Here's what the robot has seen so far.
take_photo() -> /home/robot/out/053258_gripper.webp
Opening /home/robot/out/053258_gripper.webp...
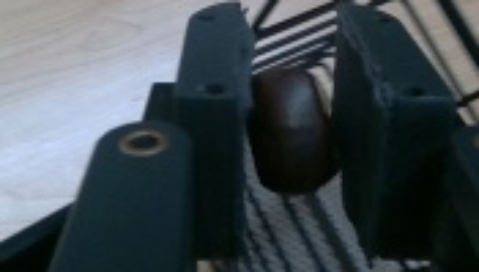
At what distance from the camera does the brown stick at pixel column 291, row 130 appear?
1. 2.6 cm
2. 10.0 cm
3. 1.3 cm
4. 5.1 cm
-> 2. 10.0 cm
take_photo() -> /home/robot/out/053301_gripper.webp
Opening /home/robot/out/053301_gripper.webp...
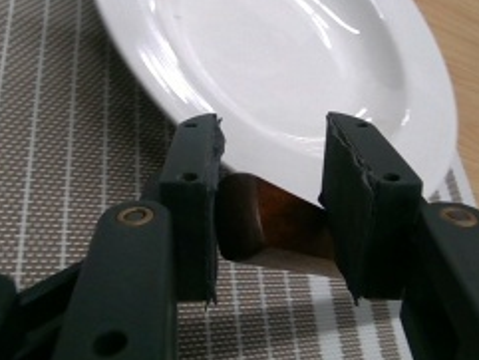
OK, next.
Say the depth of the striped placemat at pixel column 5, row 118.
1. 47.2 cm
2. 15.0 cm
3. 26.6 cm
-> 2. 15.0 cm
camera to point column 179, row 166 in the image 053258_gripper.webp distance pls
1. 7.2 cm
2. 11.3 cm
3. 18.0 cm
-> 1. 7.2 cm
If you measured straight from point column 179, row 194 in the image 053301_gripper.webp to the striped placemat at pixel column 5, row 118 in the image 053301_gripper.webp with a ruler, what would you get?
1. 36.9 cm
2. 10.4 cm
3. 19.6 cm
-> 2. 10.4 cm
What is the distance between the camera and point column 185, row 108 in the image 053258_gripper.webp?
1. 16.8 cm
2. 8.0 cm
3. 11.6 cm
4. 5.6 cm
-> 2. 8.0 cm
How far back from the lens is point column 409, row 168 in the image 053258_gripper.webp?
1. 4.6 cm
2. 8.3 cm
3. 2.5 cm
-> 2. 8.3 cm
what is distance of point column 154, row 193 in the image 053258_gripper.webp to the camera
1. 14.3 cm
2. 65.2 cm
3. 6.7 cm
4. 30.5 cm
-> 3. 6.7 cm
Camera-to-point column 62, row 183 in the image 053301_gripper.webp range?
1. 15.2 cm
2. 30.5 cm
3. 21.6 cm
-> 1. 15.2 cm
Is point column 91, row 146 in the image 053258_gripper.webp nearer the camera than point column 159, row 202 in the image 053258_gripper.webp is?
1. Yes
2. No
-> 2. No
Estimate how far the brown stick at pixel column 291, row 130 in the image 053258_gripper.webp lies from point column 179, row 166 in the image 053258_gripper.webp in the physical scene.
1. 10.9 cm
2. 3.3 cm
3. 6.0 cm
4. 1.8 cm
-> 2. 3.3 cm
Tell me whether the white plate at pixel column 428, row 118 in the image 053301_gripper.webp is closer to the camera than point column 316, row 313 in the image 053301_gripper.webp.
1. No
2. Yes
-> 1. No
